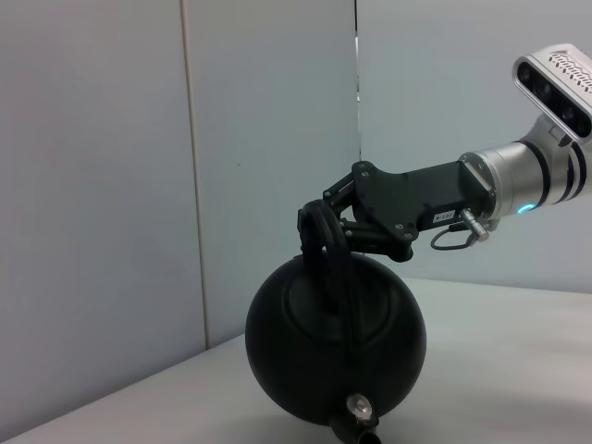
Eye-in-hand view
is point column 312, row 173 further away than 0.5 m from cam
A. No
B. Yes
B. Yes
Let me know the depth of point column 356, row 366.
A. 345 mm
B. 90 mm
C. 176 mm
A. 345 mm
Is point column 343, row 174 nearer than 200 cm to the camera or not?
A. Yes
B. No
A. Yes
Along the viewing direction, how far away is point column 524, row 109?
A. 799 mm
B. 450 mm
A. 799 mm
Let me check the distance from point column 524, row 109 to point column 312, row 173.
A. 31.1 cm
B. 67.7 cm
A. 31.1 cm
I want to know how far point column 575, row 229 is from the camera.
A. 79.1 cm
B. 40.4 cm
A. 79.1 cm
